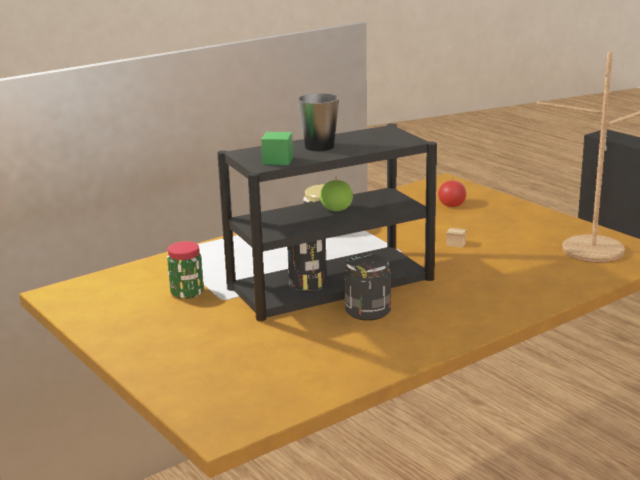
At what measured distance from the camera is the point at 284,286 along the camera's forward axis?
1888 mm

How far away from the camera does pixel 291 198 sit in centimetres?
271.1

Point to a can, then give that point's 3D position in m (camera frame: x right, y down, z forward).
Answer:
[307, 266], at (-0.023, 0.050, 1.837)

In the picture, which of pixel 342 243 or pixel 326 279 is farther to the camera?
pixel 342 243

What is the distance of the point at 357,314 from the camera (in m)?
1.780

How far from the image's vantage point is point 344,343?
1.706m

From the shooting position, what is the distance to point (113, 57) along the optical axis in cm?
519.8

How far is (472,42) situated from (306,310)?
4.511 meters

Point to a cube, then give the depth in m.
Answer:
(277, 148), 1.725 m

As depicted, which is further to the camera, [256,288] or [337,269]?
[337,269]

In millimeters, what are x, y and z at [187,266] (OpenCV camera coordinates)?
(-252, 50, 1861)

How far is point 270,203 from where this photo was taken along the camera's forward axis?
105.19 inches

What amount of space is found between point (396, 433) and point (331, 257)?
0.979 m

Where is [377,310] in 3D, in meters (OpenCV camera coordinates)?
(0.104, 0.128, 1.774)

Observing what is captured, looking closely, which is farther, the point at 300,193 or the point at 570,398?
the point at 570,398

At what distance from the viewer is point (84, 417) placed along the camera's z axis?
8.239 feet

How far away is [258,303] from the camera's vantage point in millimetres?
1777

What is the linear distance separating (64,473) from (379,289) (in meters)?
1.197

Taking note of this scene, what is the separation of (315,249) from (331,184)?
0.132 meters
